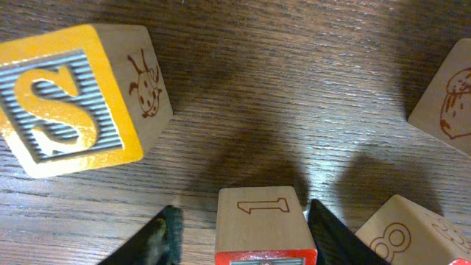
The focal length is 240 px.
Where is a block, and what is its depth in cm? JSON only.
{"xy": [85, 113], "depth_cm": 5.1}
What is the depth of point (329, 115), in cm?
8.4
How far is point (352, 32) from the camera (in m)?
0.073
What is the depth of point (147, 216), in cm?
10.2
